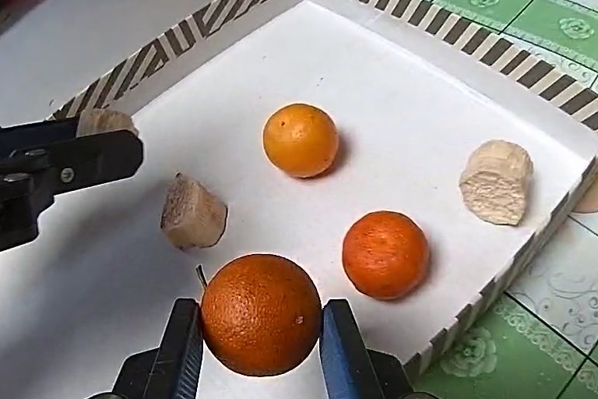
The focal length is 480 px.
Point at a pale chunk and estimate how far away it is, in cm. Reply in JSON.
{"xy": [497, 175], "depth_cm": 16.9}
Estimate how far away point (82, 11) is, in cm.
264.9
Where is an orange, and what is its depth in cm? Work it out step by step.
Location: (385, 245)
Edges: (385, 211), (385, 299)
Apparent size = 299 − 211 = 88 px
True size ≈ 3.2 cm
Distance = focal length × true size / apparent size = 480 × 3.2 / 88 = 17.5 cm
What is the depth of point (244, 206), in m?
0.228
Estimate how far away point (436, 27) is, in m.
0.223
